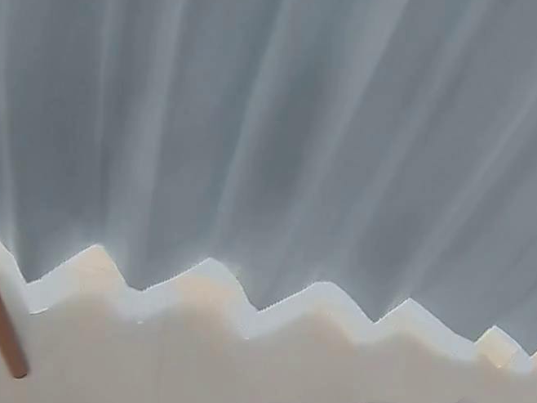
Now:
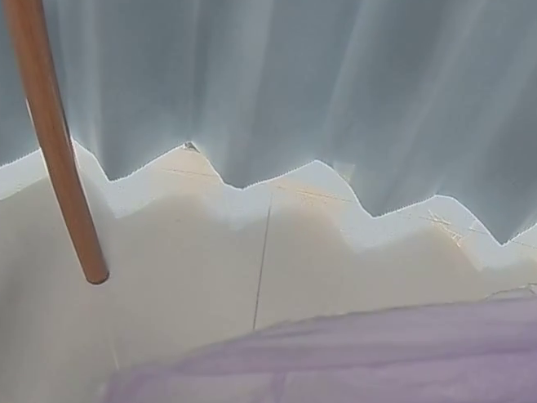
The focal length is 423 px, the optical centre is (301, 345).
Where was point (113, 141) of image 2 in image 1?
[28, 250]
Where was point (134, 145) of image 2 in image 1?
[47, 251]
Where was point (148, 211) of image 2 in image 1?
[62, 307]
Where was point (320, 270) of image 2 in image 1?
[212, 357]
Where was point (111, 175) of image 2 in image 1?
[27, 277]
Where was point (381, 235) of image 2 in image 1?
[267, 323]
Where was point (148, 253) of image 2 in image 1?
[63, 348]
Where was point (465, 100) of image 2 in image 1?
[334, 206]
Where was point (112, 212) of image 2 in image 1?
[29, 310]
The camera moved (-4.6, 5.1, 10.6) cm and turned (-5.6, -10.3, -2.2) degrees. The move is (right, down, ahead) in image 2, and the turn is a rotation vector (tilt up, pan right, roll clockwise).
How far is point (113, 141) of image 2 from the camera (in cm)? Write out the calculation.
Same point in image 1: (28, 250)
Lens distortion: too large to triangulate
Depth ≈ 49.3 cm
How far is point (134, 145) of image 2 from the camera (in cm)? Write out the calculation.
Same point in image 1: (47, 251)
Lens distortion: too large to triangulate
Depth ≈ 51.9 cm
